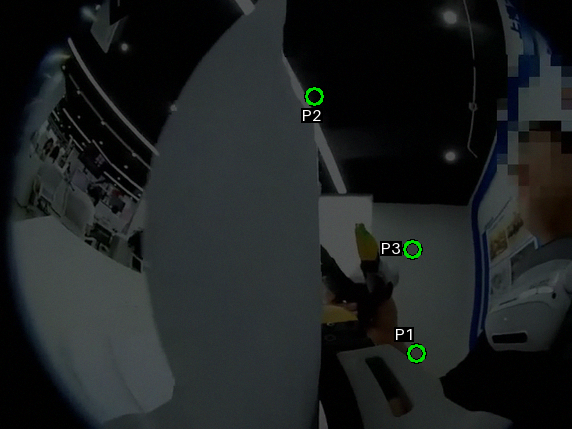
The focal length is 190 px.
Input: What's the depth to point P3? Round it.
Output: Close to 2.2 m.
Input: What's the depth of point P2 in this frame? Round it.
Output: It's about 1.9 m away.
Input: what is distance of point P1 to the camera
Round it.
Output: The depth is 1.5 m.
